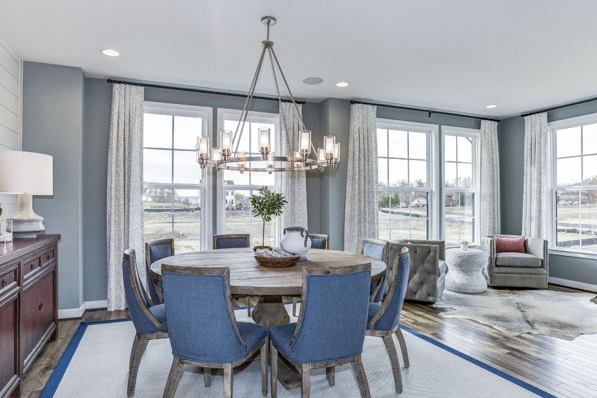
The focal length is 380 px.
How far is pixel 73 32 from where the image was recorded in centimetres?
335

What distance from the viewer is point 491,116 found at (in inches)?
252

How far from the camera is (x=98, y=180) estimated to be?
4.53 meters

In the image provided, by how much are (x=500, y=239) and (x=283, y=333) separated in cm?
484

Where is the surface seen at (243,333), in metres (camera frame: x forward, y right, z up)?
(2.27, -0.33, -0.81)

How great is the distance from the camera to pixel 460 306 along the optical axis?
4.46 metres

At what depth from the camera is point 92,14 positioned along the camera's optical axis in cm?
305

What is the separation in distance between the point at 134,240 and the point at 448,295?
13.4 ft

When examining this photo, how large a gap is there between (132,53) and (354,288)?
324cm

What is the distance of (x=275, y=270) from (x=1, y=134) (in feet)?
9.58

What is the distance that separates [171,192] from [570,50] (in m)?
4.67

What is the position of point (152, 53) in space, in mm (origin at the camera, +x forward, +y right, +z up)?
(3788, -1424, 1420)

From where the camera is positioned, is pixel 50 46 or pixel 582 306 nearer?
pixel 50 46

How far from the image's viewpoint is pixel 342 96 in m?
5.20

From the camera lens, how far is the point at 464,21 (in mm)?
3083

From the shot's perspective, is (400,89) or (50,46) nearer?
(50,46)

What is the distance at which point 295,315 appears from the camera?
4.07 meters

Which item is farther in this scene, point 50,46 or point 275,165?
point 275,165

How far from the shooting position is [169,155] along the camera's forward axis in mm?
4908

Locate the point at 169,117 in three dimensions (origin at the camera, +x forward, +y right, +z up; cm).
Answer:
(491, -164, 104)

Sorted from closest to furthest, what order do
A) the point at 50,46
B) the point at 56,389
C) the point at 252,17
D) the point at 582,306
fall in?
the point at 56,389 → the point at 252,17 → the point at 50,46 → the point at 582,306

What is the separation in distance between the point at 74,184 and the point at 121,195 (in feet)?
1.56

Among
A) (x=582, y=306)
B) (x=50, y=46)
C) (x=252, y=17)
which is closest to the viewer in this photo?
(x=252, y=17)
